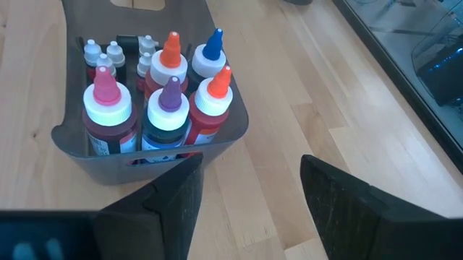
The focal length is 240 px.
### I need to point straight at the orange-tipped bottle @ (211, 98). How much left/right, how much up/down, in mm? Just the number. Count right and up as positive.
(-24, 19)

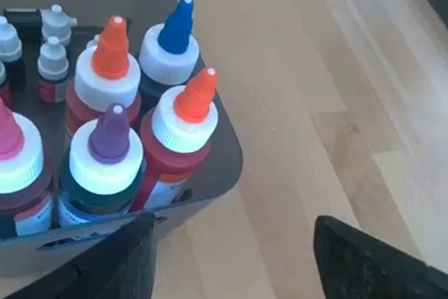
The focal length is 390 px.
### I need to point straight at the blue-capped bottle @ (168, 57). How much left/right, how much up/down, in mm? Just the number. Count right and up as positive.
(-26, 44)

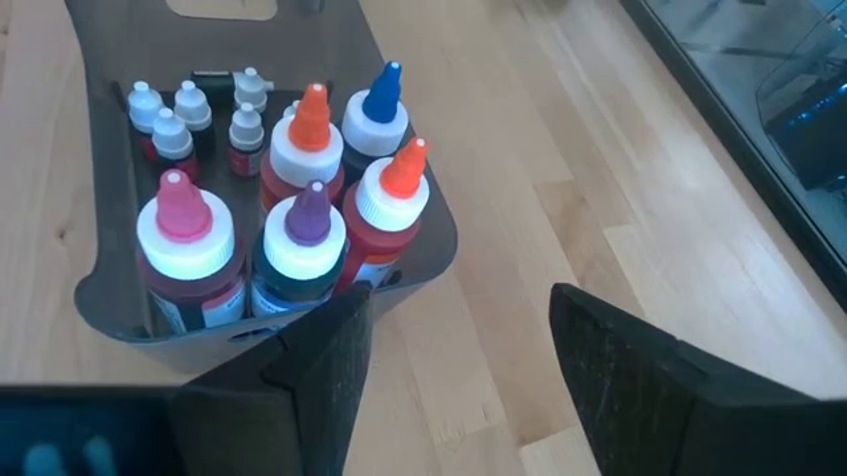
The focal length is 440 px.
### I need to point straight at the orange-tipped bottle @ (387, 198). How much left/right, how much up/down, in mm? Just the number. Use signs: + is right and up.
(-23, 15)

